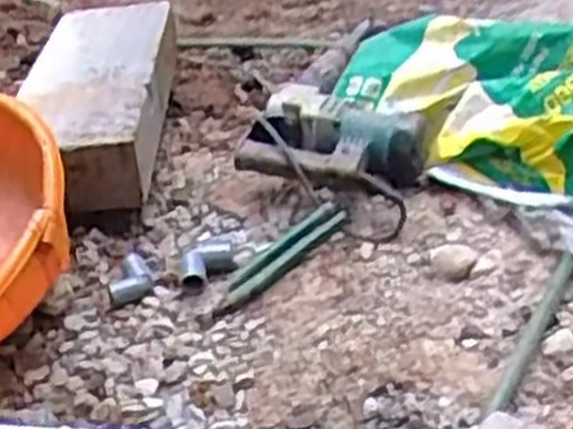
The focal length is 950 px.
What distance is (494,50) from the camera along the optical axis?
1.405 metres

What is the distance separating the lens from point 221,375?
3.484ft

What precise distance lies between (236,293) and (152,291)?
0.348 ft

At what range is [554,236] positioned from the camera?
1199 millimetres

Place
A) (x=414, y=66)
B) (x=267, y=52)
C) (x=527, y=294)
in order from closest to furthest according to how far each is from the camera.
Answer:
(x=527, y=294), (x=414, y=66), (x=267, y=52)

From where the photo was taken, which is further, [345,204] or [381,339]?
[345,204]

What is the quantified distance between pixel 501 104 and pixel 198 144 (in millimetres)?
455

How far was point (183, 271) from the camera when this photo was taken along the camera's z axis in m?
1.193

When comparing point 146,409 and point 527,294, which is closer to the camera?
point 146,409

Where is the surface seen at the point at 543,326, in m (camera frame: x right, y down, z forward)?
(0.283, 0.124, 1.076)

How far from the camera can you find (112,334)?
111.7 centimetres

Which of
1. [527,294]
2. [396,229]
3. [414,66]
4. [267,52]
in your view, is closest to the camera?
[527,294]

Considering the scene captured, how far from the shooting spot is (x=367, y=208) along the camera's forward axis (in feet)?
4.221

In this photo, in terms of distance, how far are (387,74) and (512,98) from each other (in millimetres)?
190

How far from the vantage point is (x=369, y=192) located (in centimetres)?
129.7

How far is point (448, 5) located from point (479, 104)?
25.06 inches

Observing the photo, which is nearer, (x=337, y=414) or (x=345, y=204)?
(x=337, y=414)

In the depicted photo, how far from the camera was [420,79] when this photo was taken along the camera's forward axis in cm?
141.3

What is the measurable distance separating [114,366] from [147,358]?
0.040 m

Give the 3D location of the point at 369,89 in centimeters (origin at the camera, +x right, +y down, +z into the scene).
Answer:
(12.1, -18.4, 141.9)

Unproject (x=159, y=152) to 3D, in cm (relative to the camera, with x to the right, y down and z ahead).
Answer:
(-19.4, -9.5, 144.4)

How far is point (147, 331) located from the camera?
1.120 meters

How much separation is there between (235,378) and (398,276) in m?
0.262
